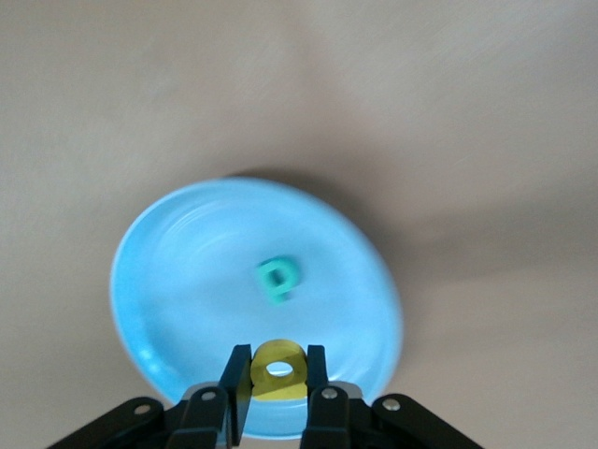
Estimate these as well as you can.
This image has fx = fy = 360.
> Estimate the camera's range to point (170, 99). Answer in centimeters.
22.3 centimeters
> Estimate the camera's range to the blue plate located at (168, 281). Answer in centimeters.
25.9 centimeters
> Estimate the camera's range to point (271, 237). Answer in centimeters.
23.5 centimeters
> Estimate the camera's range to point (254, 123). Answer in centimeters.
21.8 centimeters
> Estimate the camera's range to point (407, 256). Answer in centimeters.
22.8 centimeters
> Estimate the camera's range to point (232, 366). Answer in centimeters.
14.1 centimeters
